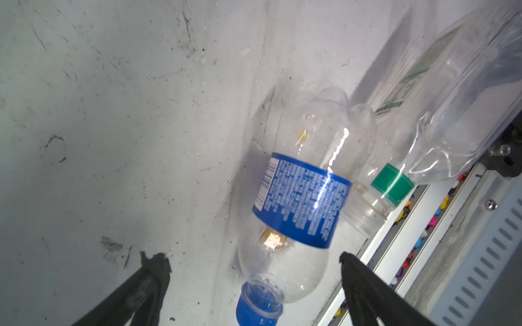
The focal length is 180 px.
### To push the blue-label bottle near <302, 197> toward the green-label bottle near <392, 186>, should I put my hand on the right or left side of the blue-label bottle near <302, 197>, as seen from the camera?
left

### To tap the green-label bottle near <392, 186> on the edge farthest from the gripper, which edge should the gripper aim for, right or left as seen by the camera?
right

